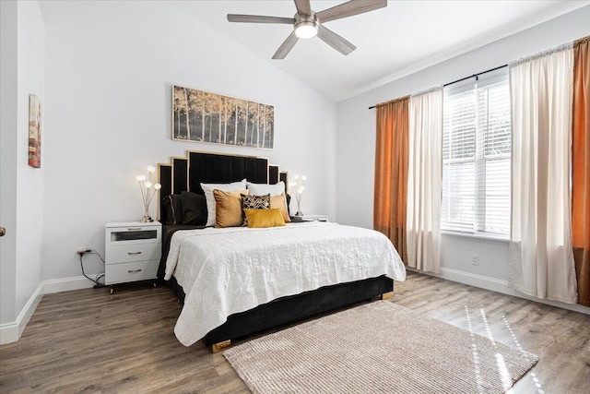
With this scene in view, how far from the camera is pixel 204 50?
3.86 m

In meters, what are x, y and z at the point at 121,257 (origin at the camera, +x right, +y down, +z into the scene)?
(-1.81, 0.63, 2.96)

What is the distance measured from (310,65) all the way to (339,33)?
97 cm

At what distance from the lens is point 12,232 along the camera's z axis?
6.49ft

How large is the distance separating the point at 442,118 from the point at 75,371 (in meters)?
4.19

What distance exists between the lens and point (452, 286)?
10.8ft

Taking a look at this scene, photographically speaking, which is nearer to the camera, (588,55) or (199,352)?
(199,352)

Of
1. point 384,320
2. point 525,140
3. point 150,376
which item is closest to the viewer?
point 150,376

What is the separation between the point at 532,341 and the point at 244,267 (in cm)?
213

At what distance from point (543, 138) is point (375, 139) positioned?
6.98 feet

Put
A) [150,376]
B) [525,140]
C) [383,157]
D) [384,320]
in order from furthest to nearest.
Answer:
[383,157], [525,140], [384,320], [150,376]

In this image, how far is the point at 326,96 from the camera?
16.9 ft

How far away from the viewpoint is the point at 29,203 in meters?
2.37

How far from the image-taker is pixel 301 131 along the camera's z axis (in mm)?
4852

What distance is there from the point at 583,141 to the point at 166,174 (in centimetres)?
430

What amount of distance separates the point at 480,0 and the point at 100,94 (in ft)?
13.2

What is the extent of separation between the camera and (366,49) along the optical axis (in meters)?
3.62

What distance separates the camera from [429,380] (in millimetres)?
1572

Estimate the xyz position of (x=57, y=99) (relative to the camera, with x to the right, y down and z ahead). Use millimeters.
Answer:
(-2521, -1038, 3012)

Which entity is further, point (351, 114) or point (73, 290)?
point (351, 114)

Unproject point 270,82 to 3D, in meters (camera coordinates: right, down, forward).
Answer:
(-0.38, -1.80, 4.46)

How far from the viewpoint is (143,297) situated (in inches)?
111

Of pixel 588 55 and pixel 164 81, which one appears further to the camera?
pixel 164 81
